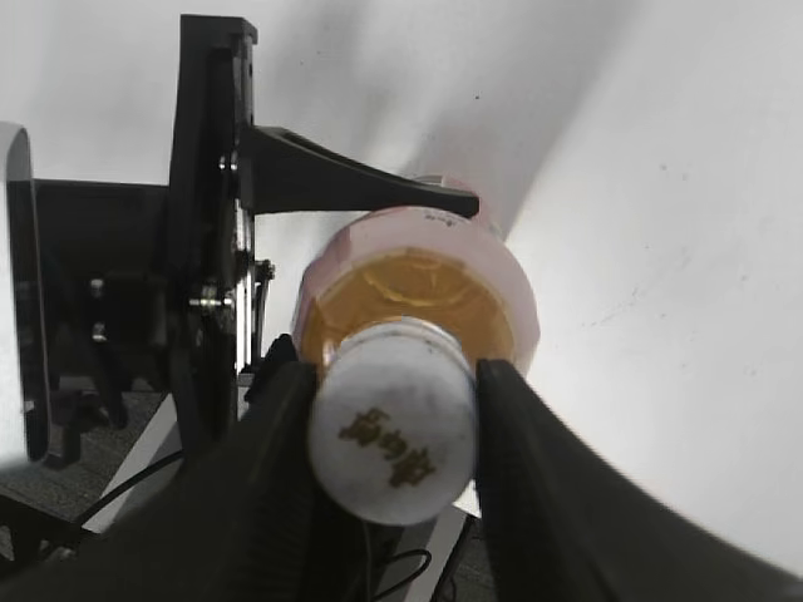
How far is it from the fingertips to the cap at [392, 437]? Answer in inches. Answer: 0.8 inches
